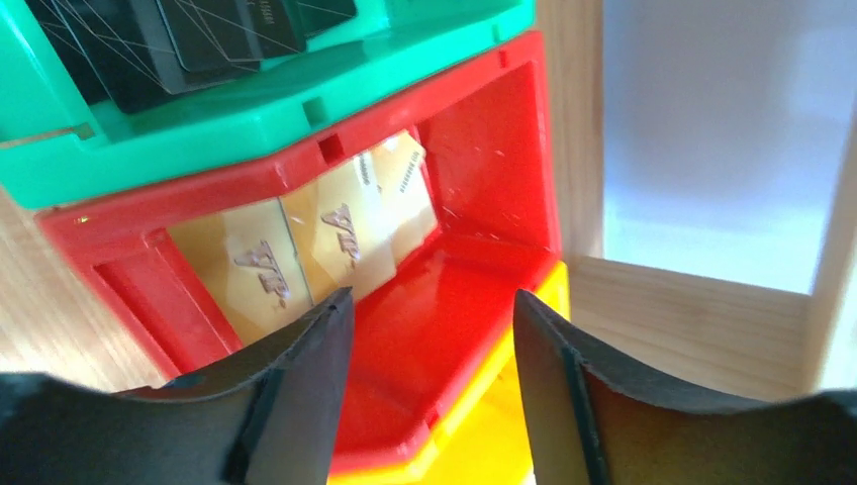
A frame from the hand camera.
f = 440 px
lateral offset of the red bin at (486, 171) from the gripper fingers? Best guess: 27 mm to the right.
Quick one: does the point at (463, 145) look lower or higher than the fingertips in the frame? In the frame, the point at (463, 145) appears higher than the fingertips.
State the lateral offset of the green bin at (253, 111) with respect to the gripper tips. Approximately 39 mm to the left.
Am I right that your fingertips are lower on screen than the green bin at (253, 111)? Yes.
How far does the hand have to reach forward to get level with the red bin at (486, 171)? That'd be 95 mm.
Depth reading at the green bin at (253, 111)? It's about 96 mm away.
